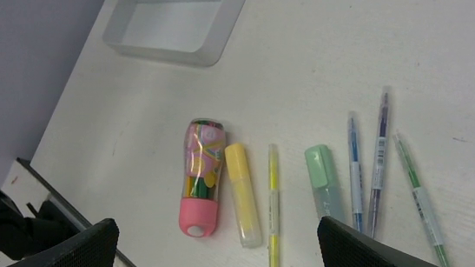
What's the distance to the thin yellow pen at (273, 214) from the camera position? 35.1 centimetres
Is the gap between the fingertips and the yellow highlighter at (243, 192) smaller than 10 centimetres? Return a boolean. false
sideways move needed to align with the blue pen at (355, 175)? right by 12.3 centimetres
What's the distance between the gripper's fingertips and the grey pen at (378, 166)? 20.7 centimetres
After going 10 centimetres forward, am I still short of the green pen at (421, 205)? Return a boolean. false
What is the distance that the fingertips are from the pale green highlighter at (321, 180)? 20.3 centimetres
